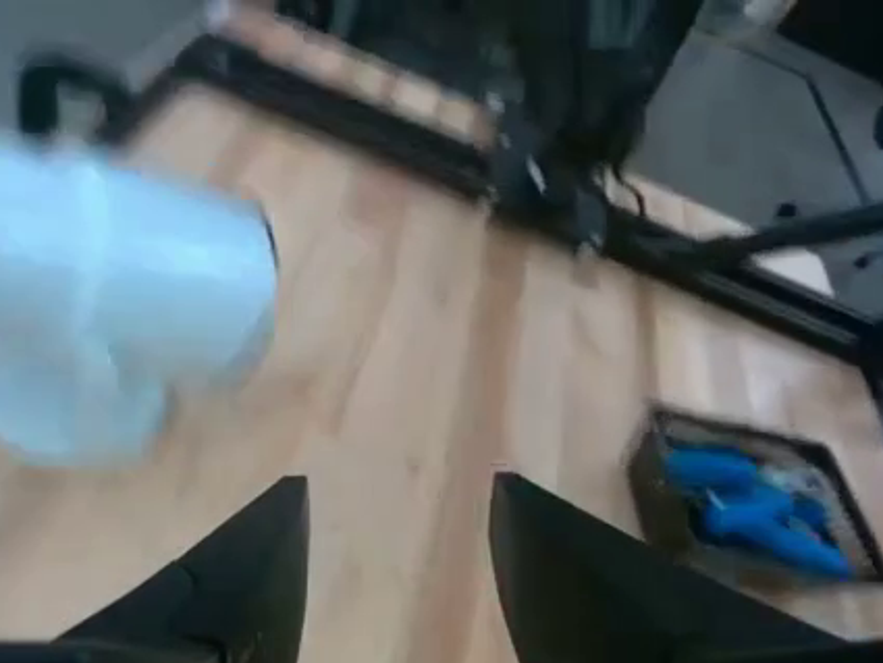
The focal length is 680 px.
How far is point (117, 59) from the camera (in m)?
2.15
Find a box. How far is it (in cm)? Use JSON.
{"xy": [676, 429], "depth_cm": 47.3}
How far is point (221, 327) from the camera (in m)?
0.32
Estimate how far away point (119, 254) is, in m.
0.28
